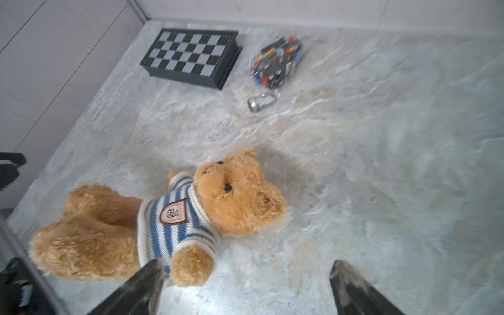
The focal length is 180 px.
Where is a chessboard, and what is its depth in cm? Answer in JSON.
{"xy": [191, 56], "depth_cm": 42.4}
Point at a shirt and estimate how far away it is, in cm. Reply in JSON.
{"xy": [174, 223], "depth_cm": 23.0}
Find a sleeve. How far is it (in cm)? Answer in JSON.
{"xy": [182, 178], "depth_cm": 32.1}
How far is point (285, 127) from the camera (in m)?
0.337
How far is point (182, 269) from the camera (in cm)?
18.9
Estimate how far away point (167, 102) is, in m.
0.451
